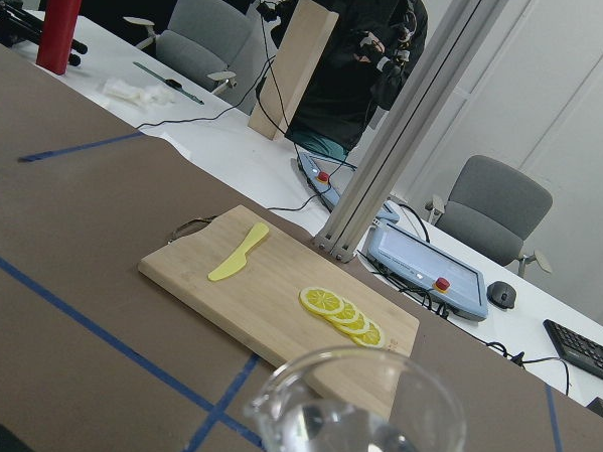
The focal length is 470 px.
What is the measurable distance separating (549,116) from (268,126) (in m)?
1.62

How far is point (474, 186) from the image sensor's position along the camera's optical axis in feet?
7.02

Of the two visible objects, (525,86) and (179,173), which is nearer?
(179,173)

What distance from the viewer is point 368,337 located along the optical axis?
23.28 inches

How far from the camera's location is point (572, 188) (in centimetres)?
237.7

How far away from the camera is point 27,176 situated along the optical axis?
0.60 m

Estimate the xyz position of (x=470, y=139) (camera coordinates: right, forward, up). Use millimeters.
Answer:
(892, 2443, 457)

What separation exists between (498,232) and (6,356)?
6.901ft

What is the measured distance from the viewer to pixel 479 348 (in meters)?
0.73

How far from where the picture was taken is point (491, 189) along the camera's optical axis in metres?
2.13

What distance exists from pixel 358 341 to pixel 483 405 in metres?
0.20

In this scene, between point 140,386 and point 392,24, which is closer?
point 140,386

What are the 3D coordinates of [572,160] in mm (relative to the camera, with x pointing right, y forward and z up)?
(1371, 2331, 332)

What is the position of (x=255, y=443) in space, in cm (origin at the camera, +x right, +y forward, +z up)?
(-4.2, 42.3, -19.8)

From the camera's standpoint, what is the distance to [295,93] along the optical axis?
136.0cm

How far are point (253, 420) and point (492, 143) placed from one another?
232.0 centimetres

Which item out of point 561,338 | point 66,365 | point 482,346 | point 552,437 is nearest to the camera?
point 66,365

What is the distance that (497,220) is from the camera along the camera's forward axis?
7.130 feet

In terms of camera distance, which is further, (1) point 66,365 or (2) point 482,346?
(2) point 482,346

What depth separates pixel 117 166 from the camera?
0.71m

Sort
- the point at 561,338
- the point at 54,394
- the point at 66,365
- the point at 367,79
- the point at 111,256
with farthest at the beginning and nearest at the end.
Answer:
the point at 367,79 > the point at 561,338 > the point at 111,256 > the point at 66,365 > the point at 54,394

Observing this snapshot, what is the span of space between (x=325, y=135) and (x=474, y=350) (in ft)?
3.54

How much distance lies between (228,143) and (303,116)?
0.44 meters
